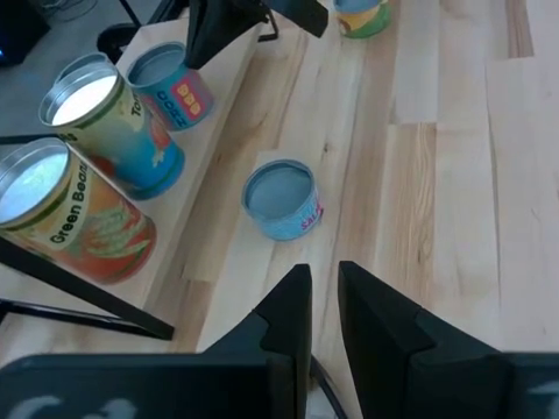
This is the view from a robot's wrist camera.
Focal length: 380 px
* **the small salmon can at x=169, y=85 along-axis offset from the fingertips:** 266 mm.
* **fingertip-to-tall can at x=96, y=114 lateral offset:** Left 149 mm.
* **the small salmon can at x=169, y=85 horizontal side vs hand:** Left.
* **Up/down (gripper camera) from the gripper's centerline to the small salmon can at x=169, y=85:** Up.
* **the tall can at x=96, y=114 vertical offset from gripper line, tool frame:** Up 30 mm.
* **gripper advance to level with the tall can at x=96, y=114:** 180 mm.
